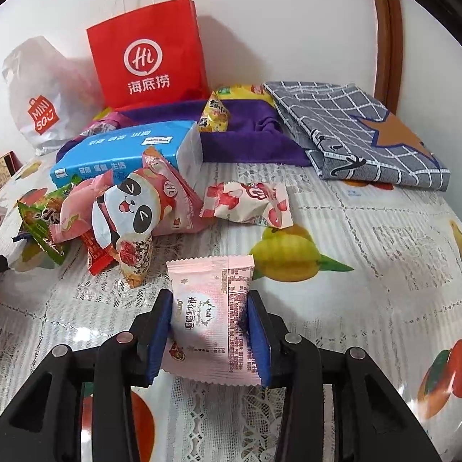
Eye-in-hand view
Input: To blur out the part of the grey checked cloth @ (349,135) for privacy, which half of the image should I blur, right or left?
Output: Right
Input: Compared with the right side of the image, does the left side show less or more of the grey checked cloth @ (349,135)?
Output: Less
